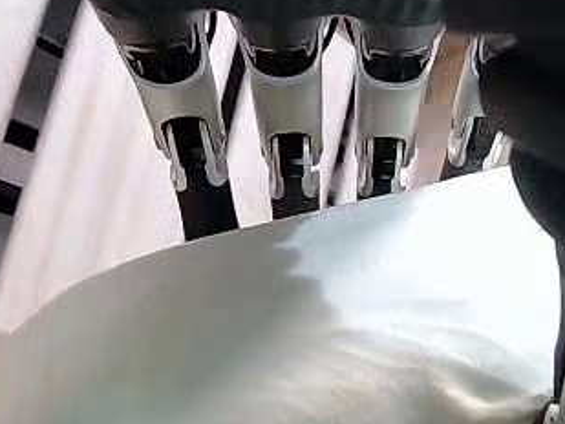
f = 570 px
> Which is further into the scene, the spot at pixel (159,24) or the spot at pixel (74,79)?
It would be the spot at pixel (74,79).
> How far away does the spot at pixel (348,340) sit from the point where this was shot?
Somewhere near 0.100 metres.
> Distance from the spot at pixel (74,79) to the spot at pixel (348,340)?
0.169 metres or so.
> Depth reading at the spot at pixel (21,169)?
The spot at pixel (21,169) sits about 0.215 metres away.
